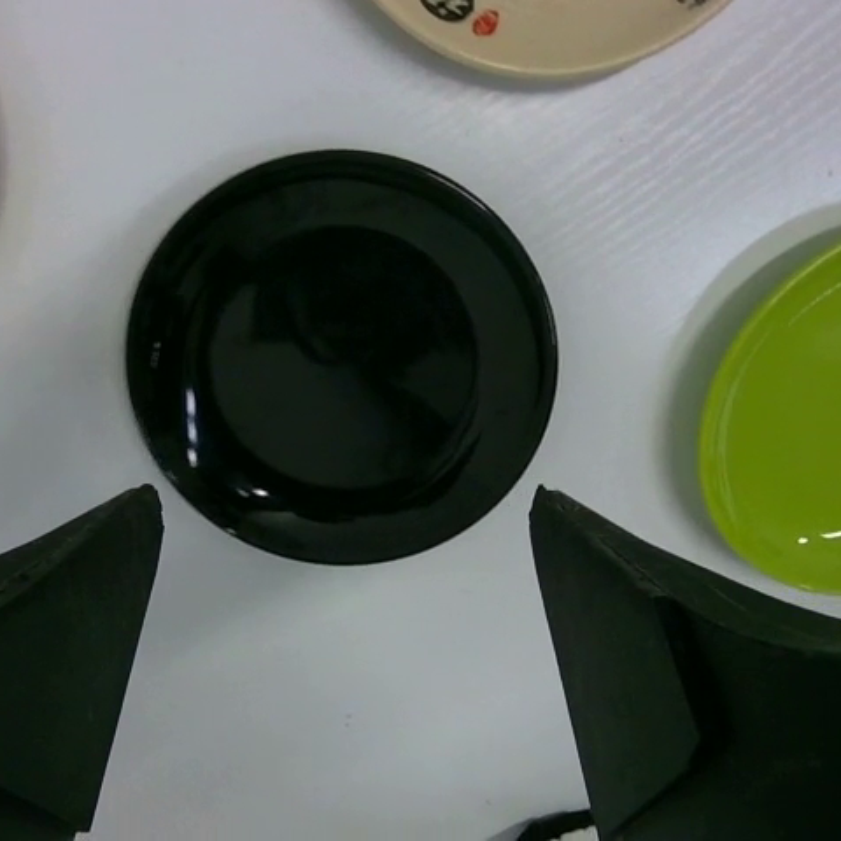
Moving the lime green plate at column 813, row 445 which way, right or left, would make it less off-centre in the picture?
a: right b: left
b
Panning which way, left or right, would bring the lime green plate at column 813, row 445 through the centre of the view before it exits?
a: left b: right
b
